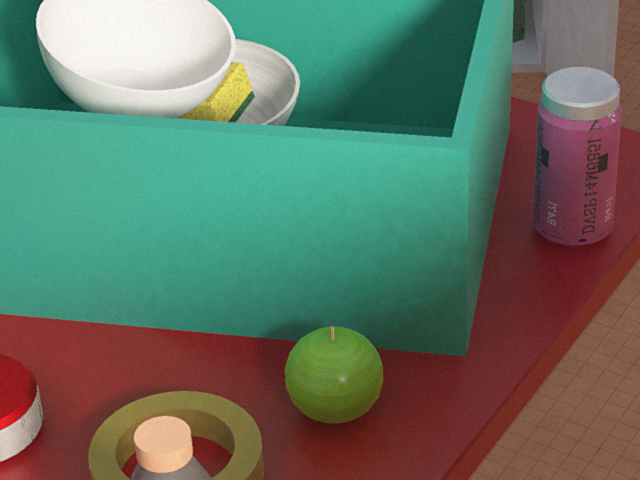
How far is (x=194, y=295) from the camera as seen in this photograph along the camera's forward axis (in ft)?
3.950

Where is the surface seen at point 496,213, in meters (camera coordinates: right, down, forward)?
(0.136, -0.020, 1.327)

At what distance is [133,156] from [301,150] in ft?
0.380

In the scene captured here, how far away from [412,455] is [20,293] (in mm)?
318

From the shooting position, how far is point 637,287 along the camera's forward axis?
232.2cm

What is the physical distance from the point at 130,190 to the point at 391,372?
217 mm

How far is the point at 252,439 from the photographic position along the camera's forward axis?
3.586 ft

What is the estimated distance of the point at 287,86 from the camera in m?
1.346

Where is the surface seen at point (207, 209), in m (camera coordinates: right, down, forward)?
(-0.076, -0.021, 1.157)

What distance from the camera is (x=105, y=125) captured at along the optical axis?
1.133 m

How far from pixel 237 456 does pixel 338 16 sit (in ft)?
1.449

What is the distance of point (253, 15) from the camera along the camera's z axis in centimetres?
139.6

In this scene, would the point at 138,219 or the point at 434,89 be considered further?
the point at 434,89

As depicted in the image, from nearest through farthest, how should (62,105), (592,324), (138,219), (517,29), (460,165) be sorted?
1. (460,165)
2. (138,219)
3. (62,105)
4. (592,324)
5. (517,29)

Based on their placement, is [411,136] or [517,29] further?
[517,29]

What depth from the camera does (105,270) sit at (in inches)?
47.48

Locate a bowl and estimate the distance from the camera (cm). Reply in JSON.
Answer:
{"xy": [135, 53], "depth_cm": 130.5}

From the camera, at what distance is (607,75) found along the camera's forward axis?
4.078 feet
